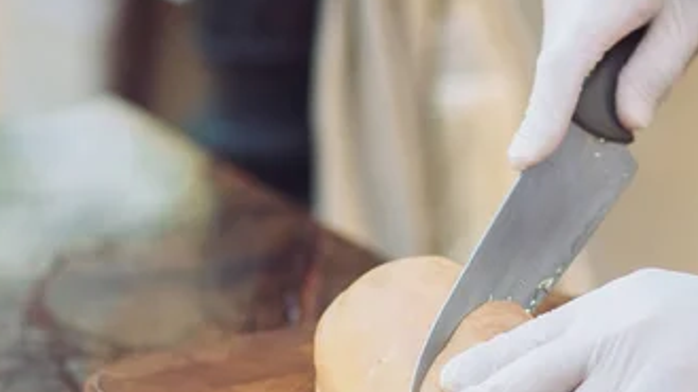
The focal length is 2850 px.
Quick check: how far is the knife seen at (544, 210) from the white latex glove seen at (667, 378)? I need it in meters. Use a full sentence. The distance of the knife seen at (544, 210) from the white latex glove seen at (667, 378) is about 0.16 metres.
